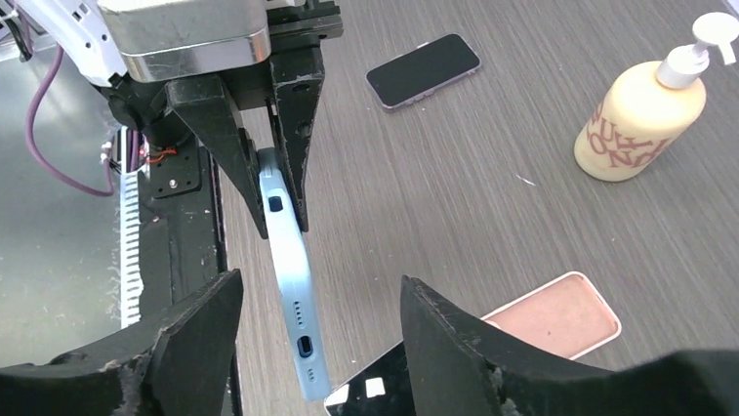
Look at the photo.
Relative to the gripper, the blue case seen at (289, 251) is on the left.
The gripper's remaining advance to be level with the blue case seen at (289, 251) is 1 centimetre.
